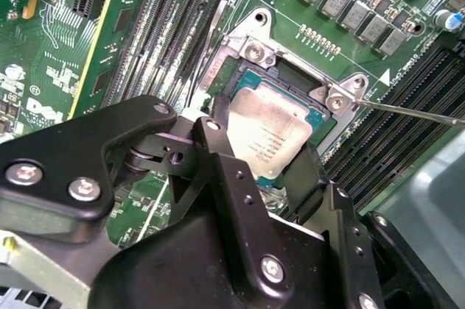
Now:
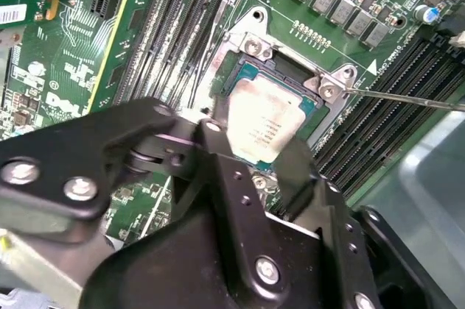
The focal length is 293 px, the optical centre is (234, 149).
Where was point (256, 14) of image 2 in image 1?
[258, 16]
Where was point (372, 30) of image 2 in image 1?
[387, 37]
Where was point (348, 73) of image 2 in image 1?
[358, 83]
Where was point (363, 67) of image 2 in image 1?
[375, 77]
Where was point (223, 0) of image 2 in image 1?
[222, 0]
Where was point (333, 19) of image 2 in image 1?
[344, 24]
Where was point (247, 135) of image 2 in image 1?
[247, 149]
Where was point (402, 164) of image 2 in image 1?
[414, 181]
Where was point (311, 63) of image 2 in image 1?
[318, 72]
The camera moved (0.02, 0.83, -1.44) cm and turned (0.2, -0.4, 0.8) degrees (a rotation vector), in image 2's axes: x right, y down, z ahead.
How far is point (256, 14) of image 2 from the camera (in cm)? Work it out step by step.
Same point in image 1: (258, 16)
Lens distortion: small
Without the rotation = (258, 16) rotated by (-0.2, 0.4, -0.8) degrees = (258, 17)
Disparity in y = 17 - 14 = 3 px, too small to triangulate
Estimated depth ≈ 14.3 cm
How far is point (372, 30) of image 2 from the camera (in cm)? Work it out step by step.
Same point in image 1: (387, 37)
Lens distortion: small
Without the rotation = (387, 37) rotated by (-0.2, 0.4, -0.8) degrees = (388, 36)
Disparity in x = 388 - 372 = 16 px
Pixels from centre = 388 - 234 = 154 px
Depth = (focal length · move right - pixels from centre · move ahead) / disparity = (293 · 0.02 - 154 · (-1.44)) / 16 = (5.86 - (-221.76)) / 16 = 227.62 / 16 = 14.2 cm
